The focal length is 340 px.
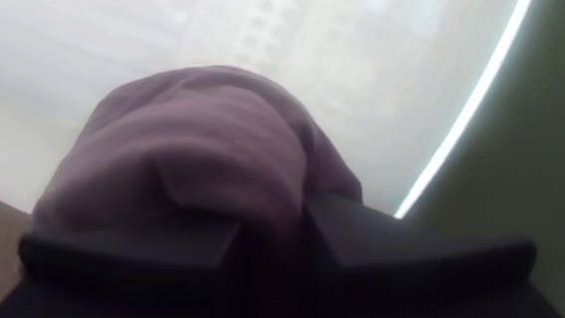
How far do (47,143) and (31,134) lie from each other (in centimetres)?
3.8

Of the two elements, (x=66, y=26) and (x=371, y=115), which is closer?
(x=66, y=26)

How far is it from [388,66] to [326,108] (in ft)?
0.409

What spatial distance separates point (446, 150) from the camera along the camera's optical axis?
62.7 cm

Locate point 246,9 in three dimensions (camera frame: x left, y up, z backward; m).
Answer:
(0.052, 0.212, -0.455)

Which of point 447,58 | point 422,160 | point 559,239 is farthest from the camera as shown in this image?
point 422,160

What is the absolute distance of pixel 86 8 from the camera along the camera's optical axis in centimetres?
41.8

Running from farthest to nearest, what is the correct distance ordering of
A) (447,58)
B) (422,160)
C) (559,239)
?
1. (422,160)
2. (447,58)
3. (559,239)

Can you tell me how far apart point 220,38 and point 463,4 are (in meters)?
0.410

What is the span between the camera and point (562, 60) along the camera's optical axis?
0.412 meters

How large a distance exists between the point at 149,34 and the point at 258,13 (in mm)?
167

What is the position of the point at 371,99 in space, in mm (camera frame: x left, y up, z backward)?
(-150, 98, -559)

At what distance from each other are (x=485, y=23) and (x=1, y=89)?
0.891m

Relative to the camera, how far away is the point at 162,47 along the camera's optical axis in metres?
0.472

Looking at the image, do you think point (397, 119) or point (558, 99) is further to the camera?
point (397, 119)

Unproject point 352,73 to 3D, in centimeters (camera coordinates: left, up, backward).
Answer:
(-11.2, 13.5, -52.9)

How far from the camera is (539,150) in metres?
0.450

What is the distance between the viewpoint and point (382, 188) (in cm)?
67.3

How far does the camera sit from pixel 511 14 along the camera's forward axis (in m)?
0.492

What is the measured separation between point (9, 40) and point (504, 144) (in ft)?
2.883

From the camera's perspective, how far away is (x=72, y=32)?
435mm

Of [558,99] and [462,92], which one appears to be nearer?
[558,99]

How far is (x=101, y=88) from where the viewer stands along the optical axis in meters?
0.494
